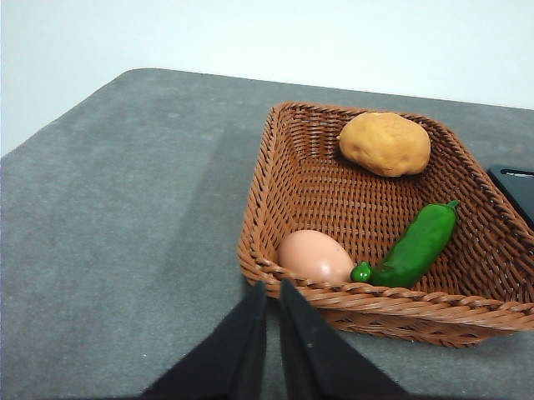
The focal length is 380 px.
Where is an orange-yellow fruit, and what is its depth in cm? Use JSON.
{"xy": [384, 144], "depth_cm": 37.1}
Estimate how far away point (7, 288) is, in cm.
25.3
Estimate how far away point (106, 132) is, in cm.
45.8
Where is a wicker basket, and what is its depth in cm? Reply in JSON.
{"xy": [275, 192], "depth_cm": 30.1}
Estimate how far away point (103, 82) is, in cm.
71.5
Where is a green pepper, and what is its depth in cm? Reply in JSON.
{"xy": [413, 245], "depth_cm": 27.5}
